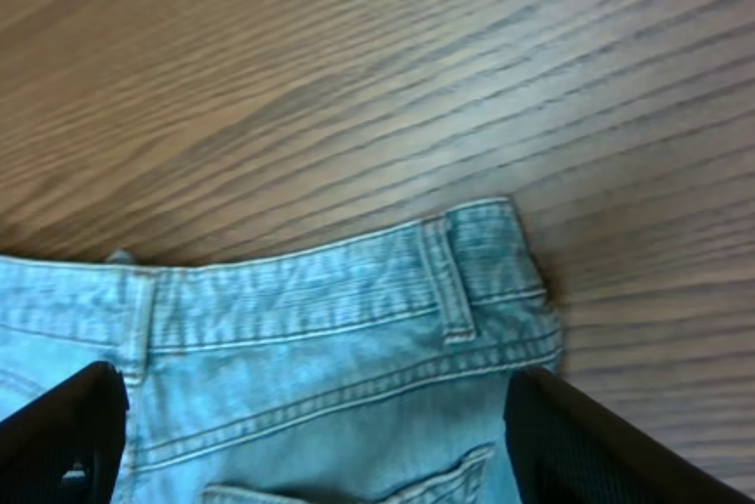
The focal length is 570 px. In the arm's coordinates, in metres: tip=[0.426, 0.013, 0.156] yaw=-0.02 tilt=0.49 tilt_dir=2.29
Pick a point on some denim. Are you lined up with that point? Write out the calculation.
Denim: pixel (316, 363)
Where the gripper would land: (439, 247)
Error right in the picture ~ -0.053 m
Error up in the picture ~ -0.056 m
Picture right, in the arm's axes = (cos(yaw), sin(yaw)) = (cos(-0.02), sin(-0.02)) = (1.000, -0.020)
Picture up, in the arm's axes = (-sin(yaw), cos(yaw)) = (0.020, 1.000)
Move = error right * picture right + error up * picture up = -0.053 * (1.000, -0.020) + (-0.056) * (0.020, 1.000) = (-0.054, -0.055) m
New position = tip + move = (0.426, 0.013) + (-0.054, -0.055) = (0.372, -0.042) m
Distance to move = sqrt((-0.054)**2 + (-0.055)**2) = 0.077 m
Lined up (within 0.02 m)? 0.077 >= 0.02, so no
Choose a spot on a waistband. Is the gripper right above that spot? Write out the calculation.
Waistband: pixel (445, 262)
Where the gripper would land: (439, 247)
Error right in the picture ~ 0.002 m
Error up in the picture ~ -0.007 m
Picture right, in the arm's axes = (cos(yaw), sin(yaw)) = (cos(-0.02), sin(-0.02)) = (1.000, -0.020)
Picture up, in the arm's axes = (-sin(yaw), cos(yaw)) = (0.020, 1.000)
Move = error right * picture right + error up * picture up = 0.002 * (1.000, -0.020) + (-0.007) * (0.020, 1.000) = (0.002, -0.007) m
New position = tip + move = (0.426, 0.013) + (0.002, -0.007) = (0.428, 0.006) m
Distance to move = sqrt(0.002**2 + (-0.007)**2) = 0.007 m
Lined up (within 0.02 m)? 0.007 < 0.02, so yes
